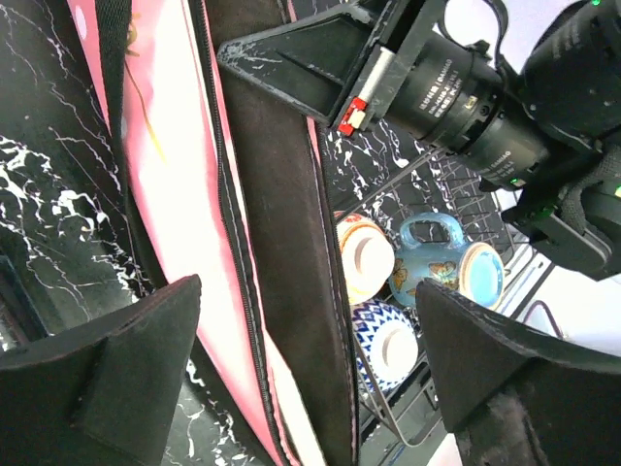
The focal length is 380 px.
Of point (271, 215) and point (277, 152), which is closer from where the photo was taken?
point (277, 152)

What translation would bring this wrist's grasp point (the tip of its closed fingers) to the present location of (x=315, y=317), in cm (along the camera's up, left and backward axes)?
(-4.4, -0.5, -14.8)

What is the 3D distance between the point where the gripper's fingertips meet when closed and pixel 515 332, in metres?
0.078

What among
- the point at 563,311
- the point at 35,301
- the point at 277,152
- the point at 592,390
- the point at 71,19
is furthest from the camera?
the point at 563,311

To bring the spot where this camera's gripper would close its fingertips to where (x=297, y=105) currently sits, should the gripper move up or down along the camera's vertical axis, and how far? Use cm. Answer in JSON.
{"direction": "up", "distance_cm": 9.7}

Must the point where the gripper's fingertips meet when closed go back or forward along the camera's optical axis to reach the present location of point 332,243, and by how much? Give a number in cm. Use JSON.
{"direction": "forward", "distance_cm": 12.0}

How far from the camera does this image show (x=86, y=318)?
330 millimetres

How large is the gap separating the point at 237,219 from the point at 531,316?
2.316 feet

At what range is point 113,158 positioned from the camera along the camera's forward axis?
1.137 ft

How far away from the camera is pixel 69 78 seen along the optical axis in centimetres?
33.0

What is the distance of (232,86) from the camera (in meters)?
0.236

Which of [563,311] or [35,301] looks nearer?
[35,301]

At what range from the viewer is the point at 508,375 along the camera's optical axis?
0.080 meters

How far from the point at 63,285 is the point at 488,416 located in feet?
1.132

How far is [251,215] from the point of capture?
0.274 metres

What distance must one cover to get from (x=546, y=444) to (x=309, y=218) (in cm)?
20.6

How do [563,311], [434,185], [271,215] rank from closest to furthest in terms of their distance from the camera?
[271,215]
[434,185]
[563,311]

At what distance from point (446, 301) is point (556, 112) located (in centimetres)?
13.7

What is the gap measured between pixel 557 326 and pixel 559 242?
697 millimetres

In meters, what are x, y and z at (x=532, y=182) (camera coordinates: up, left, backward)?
(0.034, -0.137, -0.233)

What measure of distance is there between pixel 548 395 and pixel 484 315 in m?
0.038

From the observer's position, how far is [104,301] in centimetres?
33.8

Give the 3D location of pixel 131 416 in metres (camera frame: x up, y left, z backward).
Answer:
(-0.045, 0.045, -0.094)

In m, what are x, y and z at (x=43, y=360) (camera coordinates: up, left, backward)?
(-0.022, 0.048, -0.067)

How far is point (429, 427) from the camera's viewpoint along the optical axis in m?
0.557

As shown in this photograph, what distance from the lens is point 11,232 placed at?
0.995 feet
